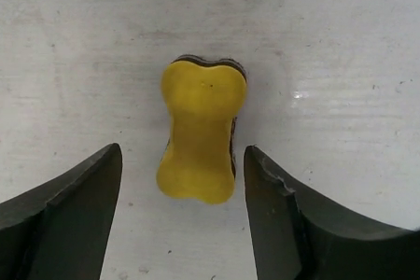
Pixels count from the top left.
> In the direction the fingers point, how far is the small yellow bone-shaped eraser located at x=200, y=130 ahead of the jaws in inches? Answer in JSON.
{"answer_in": 0.9}
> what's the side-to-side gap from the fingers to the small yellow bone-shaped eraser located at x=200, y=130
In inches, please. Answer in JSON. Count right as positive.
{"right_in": 0.3}
